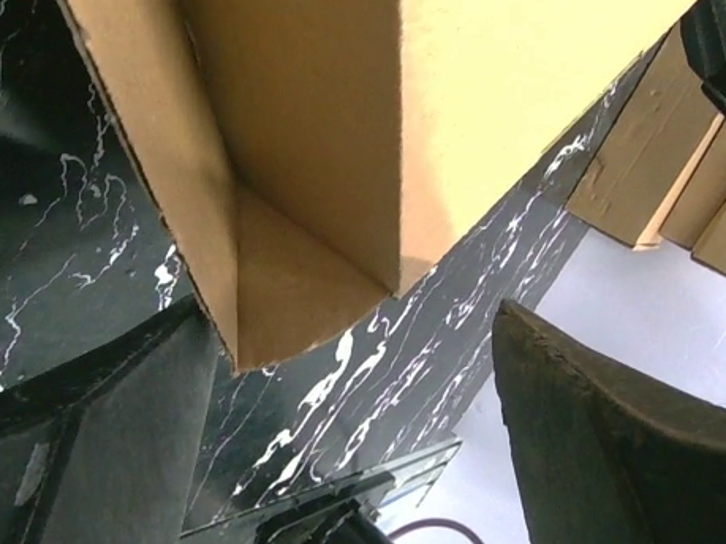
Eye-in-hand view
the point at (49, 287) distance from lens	147 mm
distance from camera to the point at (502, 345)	145 mm
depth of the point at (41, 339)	155 mm
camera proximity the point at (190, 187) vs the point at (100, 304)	the point at (190, 187)
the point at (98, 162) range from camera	137 mm
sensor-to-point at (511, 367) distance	137 mm
